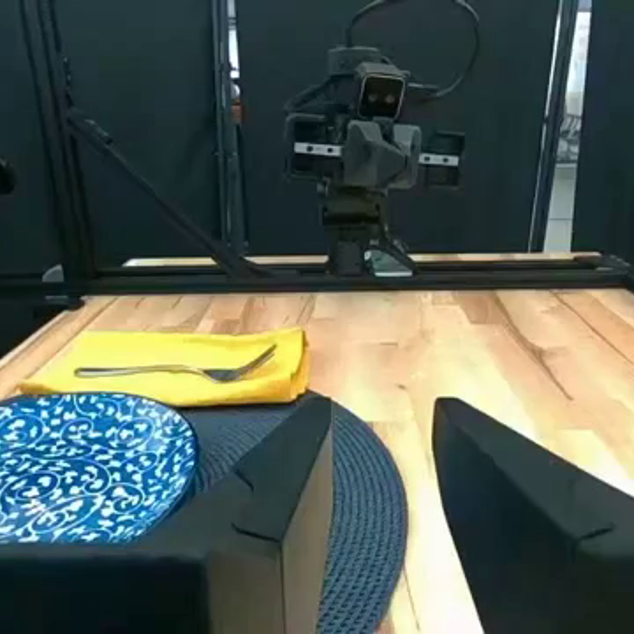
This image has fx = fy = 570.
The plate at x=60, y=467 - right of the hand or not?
no
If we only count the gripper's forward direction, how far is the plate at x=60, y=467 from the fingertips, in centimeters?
22.4 centimeters
